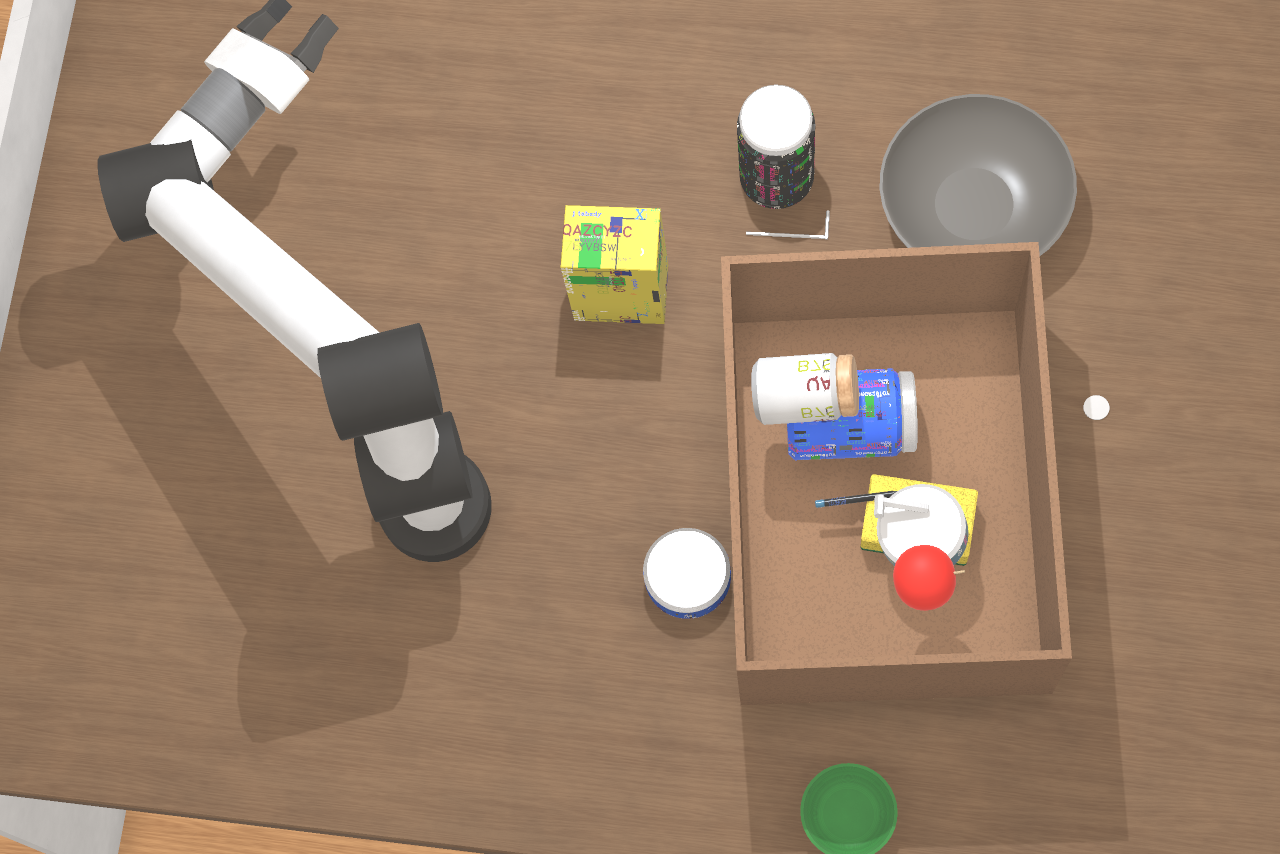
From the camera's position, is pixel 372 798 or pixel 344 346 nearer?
pixel 344 346

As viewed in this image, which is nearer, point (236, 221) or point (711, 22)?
point (236, 221)

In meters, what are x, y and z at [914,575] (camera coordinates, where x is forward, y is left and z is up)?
(2.193, -0.253, -0.137)

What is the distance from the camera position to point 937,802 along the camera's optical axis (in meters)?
2.27

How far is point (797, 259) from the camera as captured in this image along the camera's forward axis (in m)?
2.26

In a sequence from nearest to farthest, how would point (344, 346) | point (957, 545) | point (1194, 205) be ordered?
1. point (344, 346)
2. point (957, 545)
3. point (1194, 205)

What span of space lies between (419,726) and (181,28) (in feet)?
2.66

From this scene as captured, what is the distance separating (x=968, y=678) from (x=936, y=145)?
0.58 meters

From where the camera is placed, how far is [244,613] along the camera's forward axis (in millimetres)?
2363

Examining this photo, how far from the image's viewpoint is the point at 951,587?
220.3 cm

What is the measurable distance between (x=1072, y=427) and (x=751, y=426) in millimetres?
319

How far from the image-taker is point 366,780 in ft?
7.57

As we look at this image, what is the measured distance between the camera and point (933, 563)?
219.4 centimetres

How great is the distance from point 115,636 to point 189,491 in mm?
163

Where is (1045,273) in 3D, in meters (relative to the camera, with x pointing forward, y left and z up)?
(2.416, -0.412, 0.156)

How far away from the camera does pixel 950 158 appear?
2.45m

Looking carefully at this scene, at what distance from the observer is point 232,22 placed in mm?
2557
